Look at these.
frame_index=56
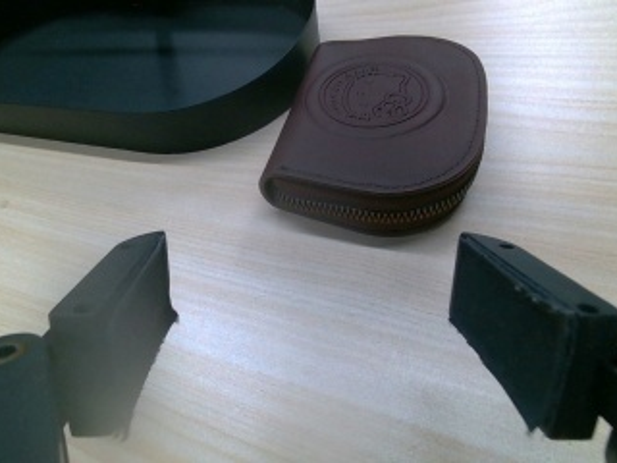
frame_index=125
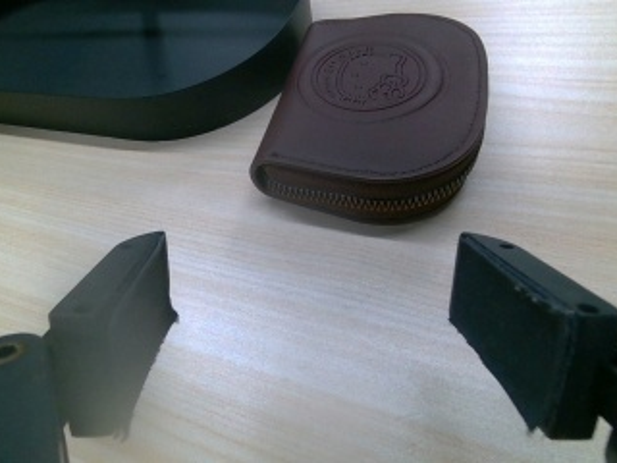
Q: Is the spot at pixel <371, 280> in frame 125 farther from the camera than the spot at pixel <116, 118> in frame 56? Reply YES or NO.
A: NO.
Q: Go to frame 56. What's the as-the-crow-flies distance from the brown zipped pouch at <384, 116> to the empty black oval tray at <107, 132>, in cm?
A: Approx. 15.1 cm.
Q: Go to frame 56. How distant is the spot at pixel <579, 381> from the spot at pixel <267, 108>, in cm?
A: Approx. 18.7 cm.
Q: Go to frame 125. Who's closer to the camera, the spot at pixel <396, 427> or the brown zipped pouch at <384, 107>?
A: The spot at pixel <396, 427>.
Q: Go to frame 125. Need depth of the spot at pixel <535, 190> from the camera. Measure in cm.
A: Approx. 17.2 cm.
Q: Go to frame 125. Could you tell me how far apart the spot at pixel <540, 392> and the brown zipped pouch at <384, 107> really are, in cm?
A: Approx. 12.2 cm.
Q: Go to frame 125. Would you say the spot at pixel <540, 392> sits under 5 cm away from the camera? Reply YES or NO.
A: NO.
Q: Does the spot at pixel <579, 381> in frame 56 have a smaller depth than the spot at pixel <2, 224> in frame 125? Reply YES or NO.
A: YES.
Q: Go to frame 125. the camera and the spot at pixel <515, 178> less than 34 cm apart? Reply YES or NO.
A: YES.
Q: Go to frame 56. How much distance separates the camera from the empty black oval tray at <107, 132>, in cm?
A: Approx. 22.4 cm.
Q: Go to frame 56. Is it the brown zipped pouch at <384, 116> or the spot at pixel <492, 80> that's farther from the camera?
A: The spot at pixel <492, 80>.
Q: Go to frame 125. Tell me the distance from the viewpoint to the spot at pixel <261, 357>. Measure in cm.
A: Approx. 14.8 cm.
